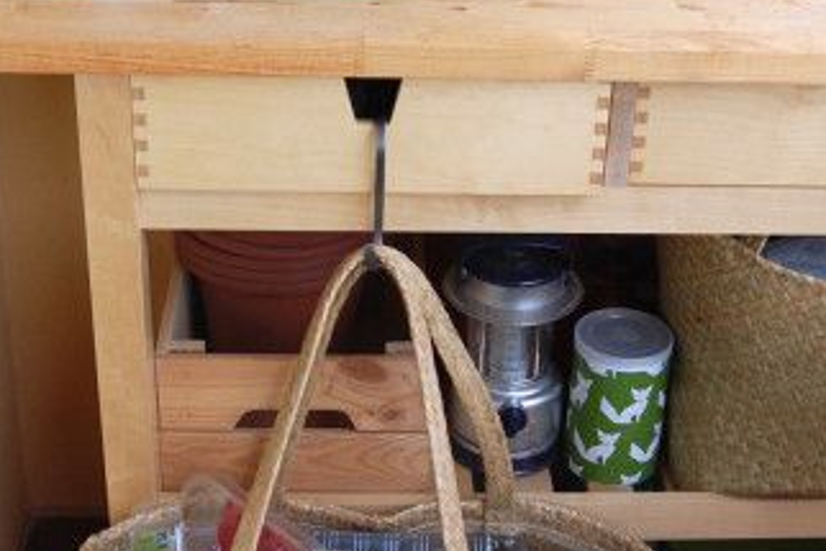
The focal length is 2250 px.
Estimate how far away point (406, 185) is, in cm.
171.4
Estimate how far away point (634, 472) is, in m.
1.95
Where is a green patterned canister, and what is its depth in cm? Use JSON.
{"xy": [616, 395], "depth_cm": 192.0}
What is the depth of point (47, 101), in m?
2.15
